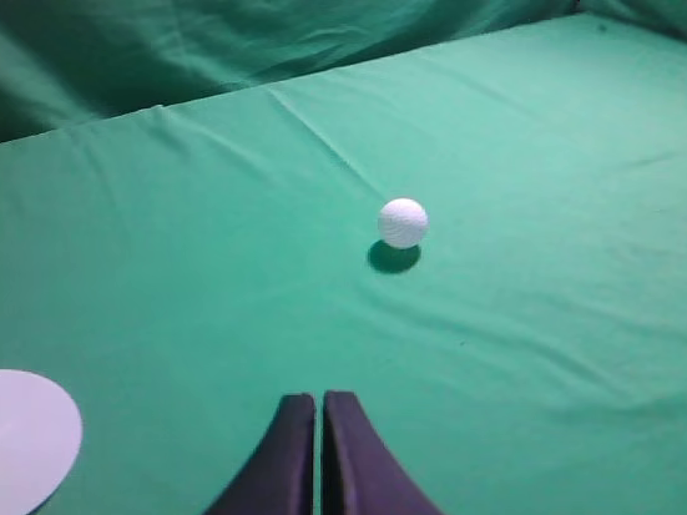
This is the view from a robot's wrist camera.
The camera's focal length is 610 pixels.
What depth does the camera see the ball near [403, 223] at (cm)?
around 47.7 cm

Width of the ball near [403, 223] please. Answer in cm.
around 3.9 cm

